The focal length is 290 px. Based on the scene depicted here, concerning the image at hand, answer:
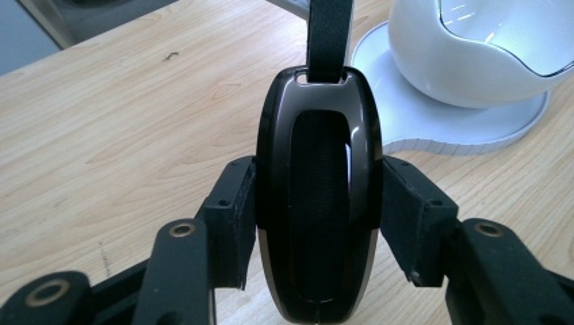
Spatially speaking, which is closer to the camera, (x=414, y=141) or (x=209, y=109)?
(x=414, y=141)

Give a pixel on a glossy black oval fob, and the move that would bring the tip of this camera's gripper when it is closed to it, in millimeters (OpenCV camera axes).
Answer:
(317, 197), offset (0, 3, -20)

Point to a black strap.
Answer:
[329, 33]

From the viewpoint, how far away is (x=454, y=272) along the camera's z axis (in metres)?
0.069

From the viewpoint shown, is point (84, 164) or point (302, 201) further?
point (84, 164)

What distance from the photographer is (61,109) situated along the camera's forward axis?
0.970 feet

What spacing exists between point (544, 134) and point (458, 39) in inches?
5.40

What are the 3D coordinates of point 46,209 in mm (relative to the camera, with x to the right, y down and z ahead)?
(-197, 38, 239)

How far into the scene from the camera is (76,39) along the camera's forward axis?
1.382m

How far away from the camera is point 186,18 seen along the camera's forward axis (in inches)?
14.20

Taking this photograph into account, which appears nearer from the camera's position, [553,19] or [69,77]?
[553,19]

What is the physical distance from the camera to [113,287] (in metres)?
0.064

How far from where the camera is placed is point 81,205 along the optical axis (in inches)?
9.40

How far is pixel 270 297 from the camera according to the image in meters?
0.194

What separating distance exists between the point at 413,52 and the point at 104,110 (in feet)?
0.935

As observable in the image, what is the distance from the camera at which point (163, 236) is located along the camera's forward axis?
2.64 inches

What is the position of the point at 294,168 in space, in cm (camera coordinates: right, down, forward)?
(0.2, 0.2, 9.4)

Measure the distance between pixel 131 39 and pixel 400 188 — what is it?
0.373 m

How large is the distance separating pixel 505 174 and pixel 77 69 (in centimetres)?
43.0
